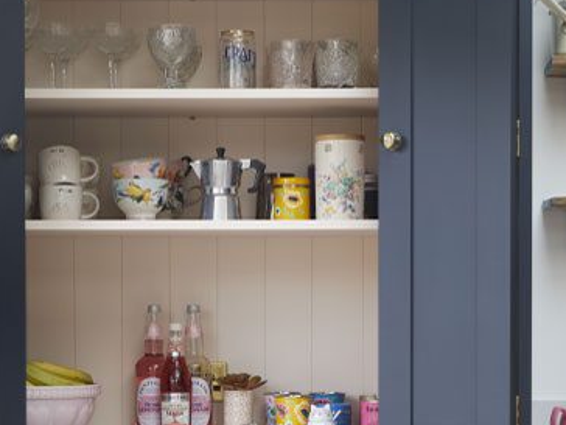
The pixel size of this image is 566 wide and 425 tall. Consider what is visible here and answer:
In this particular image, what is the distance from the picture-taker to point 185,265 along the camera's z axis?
2984 mm

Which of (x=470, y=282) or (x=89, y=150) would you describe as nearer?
(x=470, y=282)

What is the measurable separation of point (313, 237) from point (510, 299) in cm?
65

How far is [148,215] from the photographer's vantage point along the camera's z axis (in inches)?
109

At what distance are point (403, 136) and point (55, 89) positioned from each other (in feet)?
2.51

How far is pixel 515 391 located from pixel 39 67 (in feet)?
4.43

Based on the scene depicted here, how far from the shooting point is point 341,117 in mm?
2986

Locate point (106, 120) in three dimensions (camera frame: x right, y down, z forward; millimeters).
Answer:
(-425, -221, 3000)

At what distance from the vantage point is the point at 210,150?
9.84ft

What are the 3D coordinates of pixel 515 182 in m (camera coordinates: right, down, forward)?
(0.47, -0.06, 2.50)

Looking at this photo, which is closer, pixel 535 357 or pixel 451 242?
pixel 451 242

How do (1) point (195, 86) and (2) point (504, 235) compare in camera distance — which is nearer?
(2) point (504, 235)

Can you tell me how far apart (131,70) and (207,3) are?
0.80 ft

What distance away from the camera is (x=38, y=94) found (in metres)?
2.65

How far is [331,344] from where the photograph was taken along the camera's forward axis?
2969 millimetres

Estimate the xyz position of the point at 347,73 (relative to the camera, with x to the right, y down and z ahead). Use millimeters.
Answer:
(143, -307, 2760)

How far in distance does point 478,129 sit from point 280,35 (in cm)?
70

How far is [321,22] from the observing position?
300cm

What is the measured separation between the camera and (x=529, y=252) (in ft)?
8.19

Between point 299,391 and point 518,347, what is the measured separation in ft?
2.19

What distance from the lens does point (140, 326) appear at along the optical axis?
298 cm
